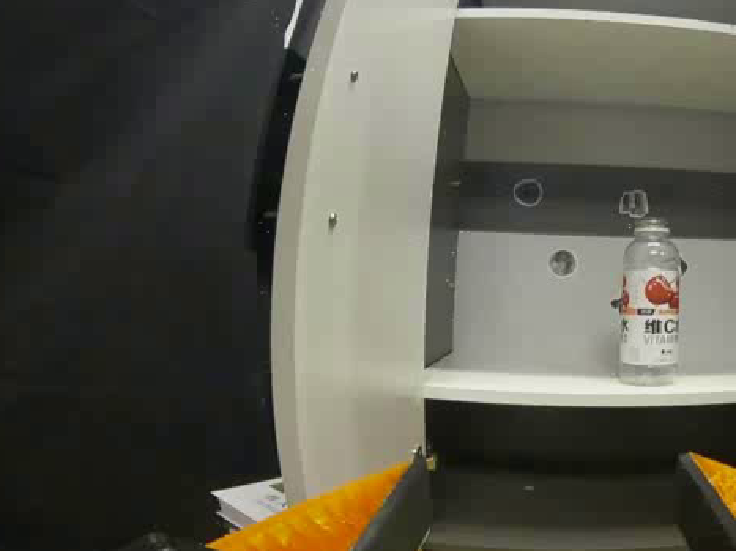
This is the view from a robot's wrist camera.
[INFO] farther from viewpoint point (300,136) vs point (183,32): Point (183,32)
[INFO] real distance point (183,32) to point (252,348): 0.703 m
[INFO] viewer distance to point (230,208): 0.980 m
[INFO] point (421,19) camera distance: 0.379 m
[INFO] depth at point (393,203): 0.363 m
